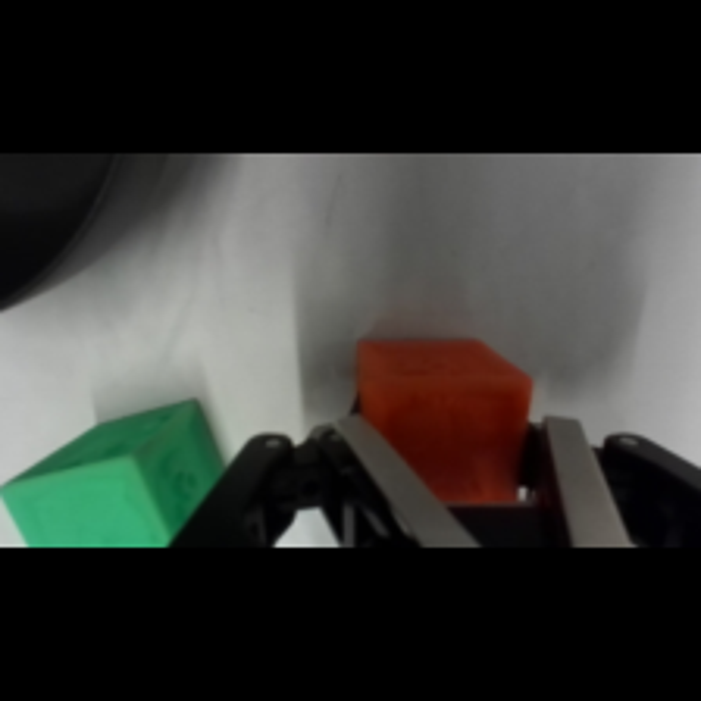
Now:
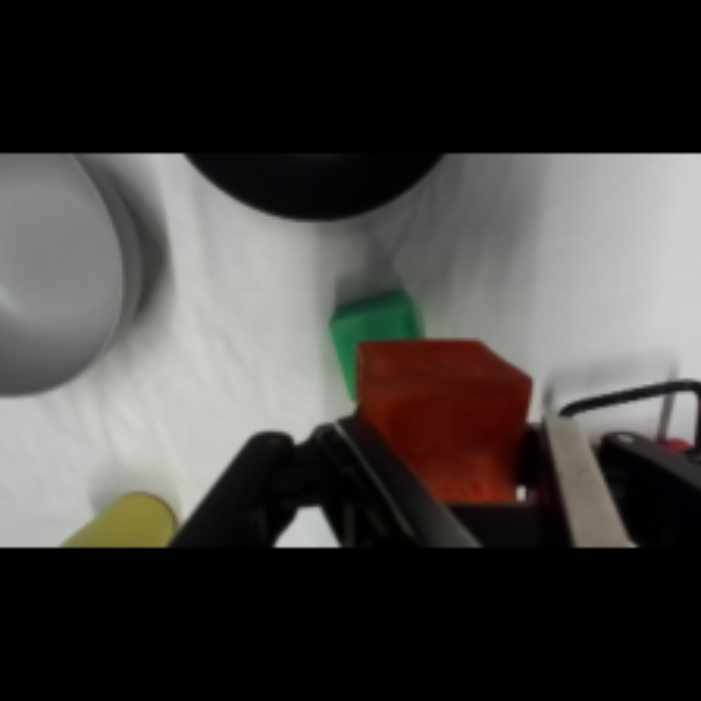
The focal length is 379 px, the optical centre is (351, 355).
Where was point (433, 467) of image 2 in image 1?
moved
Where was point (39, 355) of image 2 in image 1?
out of view
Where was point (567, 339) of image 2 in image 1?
hidden
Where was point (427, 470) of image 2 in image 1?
moved
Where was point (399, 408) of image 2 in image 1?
moved
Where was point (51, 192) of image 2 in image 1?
out of view
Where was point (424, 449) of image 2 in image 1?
moved
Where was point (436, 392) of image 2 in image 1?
moved
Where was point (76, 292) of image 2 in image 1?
out of view
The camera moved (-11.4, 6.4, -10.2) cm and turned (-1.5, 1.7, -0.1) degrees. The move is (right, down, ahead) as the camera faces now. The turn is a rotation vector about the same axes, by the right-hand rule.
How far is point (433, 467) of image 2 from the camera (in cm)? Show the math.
In image 1: it moved, so can't triangulate
Estimated depth ~ 12.3 cm
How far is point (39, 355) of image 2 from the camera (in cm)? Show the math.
In image 1: out of view, so can't triangulate
Estimated depth ~ 27.2 cm
